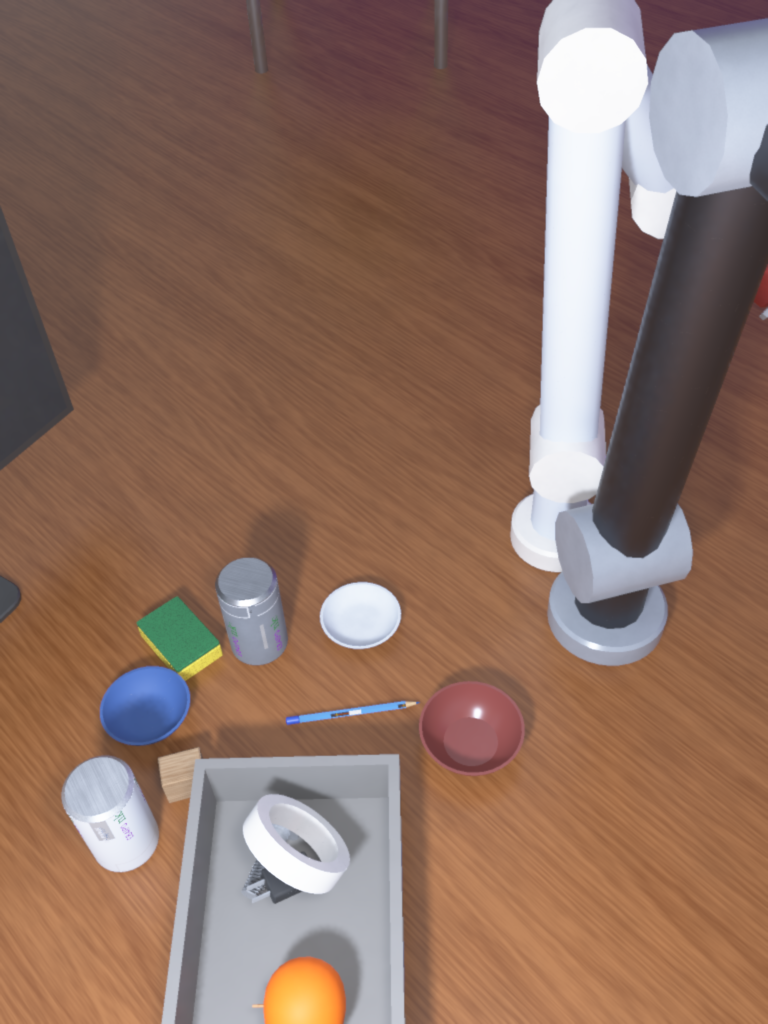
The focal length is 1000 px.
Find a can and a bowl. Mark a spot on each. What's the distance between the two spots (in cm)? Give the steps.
Can: at (252, 610), depth: about 105.6 cm
Bowl: at (471, 728), depth: about 107.3 cm
Offset in the image plane: about 26.6 cm
Depth offset = 107.3 - 105.6 = 1.7 cm
Straight-line distance = sqrt(offset in the image plane^2 + depth offset^2) = sqrt(26.6^2 + 1.7^2) = 26.7 cm
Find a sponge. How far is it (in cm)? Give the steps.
Location: (179, 638)
Edges: (159, 655), (199, 621)
Span in the image = sqrt((199 - 159)^2 + (655 - 621)^2) = 52 px
Real span: about 5.9 cm
Depth = focal length * real span / span in the image = 1000 * 5.9 / 52 = 113.5 cm
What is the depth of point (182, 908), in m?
0.886
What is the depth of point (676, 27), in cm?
219.3
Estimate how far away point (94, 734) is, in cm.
108.8
